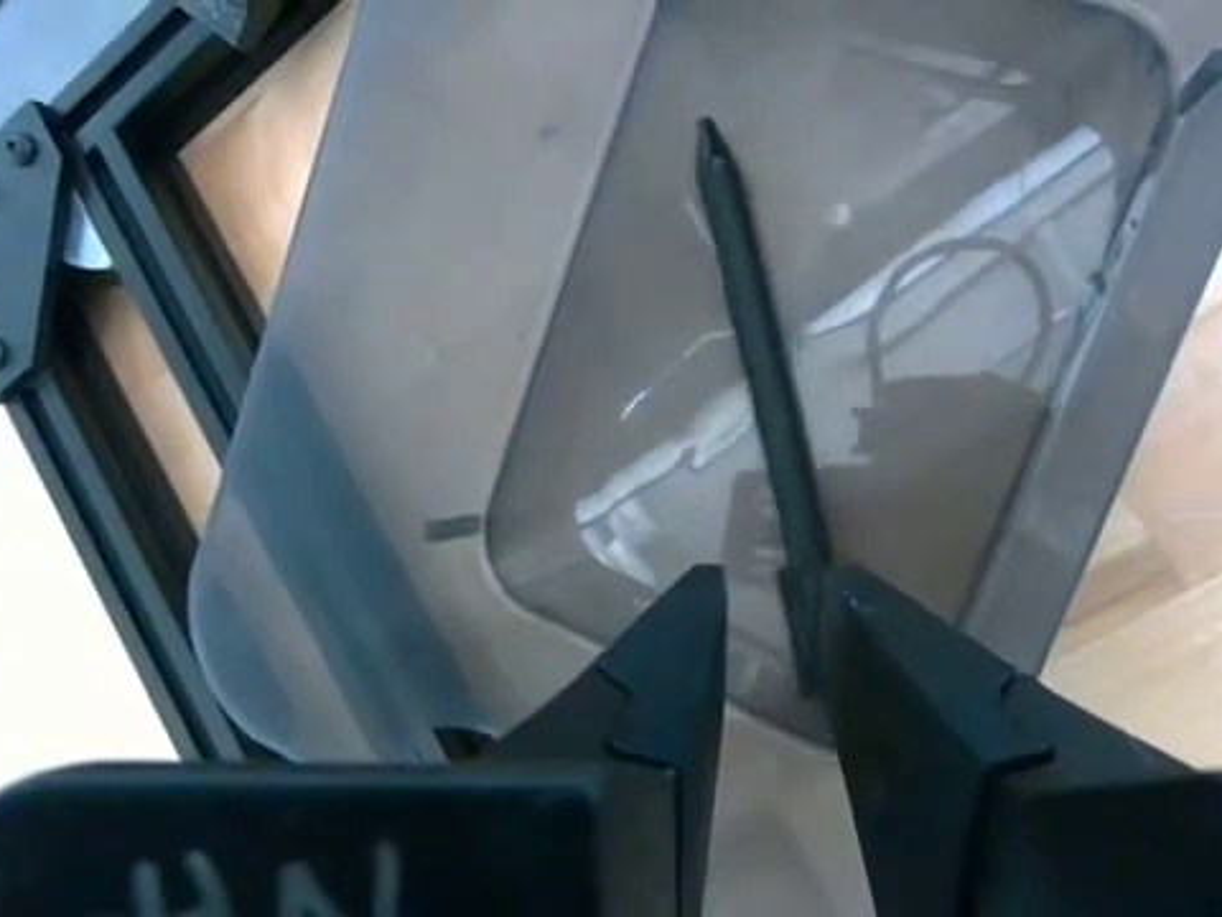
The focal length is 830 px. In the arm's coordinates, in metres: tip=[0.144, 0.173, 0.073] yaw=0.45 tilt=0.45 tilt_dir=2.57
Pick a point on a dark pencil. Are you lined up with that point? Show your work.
Dark pencil: pixel (749, 301)
Going straight down, the gripper lands at: (837, 557)
Gap right in the image ≈ -0.019 m
Gap up in the image ≈ 0.060 m
Image right, in the arm's axes = (cos(yaw), sin(yaw)) = (cos(0.45), sin(0.45)) = (0.900, 0.435)
Image up, in the arm's axes = (-sin(yaw), cos(yaw)) = (-0.435, 0.900)
Move = gap right × image right + gap up × image up = -0.019 × (0.900, 0.435) + 0.060 × (-0.435, 0.900) = (-0.043, 0.046) m
Goal = tip + move = (0.144, 0.173) + (-0.043, 0.046) = (0.101, 0.219) m
Distance to move = √((-0.043)² + 0.046²) = 0.063 m
Lined up (within 0.02 m)? 0.063 ≥ 0.02, so no
